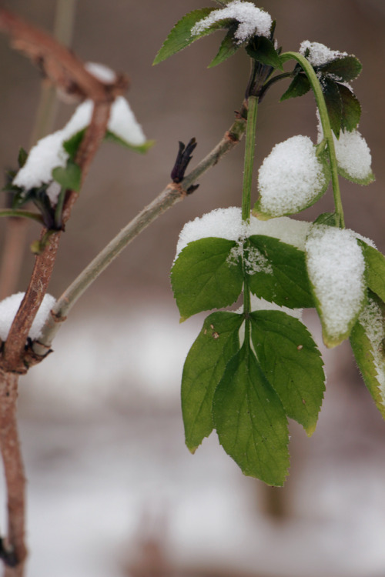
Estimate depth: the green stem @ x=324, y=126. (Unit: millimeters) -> 224
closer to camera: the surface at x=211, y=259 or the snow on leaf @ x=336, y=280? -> snow on leaf @ x=336, y=280
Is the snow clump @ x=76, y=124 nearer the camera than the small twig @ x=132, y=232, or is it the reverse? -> snow clump
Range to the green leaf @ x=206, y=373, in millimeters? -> 236
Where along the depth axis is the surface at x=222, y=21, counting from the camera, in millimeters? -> 238
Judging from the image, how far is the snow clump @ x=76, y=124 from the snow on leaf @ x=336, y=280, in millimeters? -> 88
